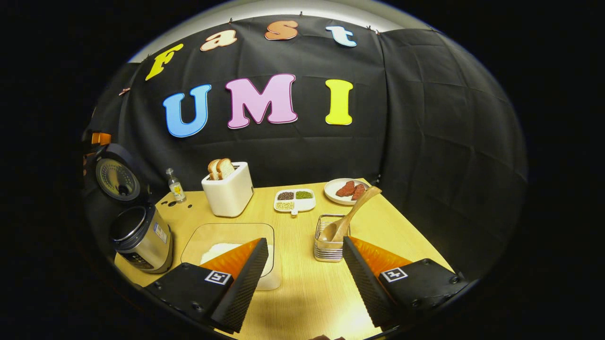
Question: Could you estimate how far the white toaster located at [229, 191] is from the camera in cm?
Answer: 45.2

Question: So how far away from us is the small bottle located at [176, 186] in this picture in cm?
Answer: 52.4

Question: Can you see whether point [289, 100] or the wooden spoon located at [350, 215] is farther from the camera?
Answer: point [289, 100]

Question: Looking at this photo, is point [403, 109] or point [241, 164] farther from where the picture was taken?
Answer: point [403, 109]

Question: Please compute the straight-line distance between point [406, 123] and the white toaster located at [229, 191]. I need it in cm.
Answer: 99.0

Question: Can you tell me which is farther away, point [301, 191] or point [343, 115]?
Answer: point [343, 115]

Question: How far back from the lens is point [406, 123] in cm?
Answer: 71.3

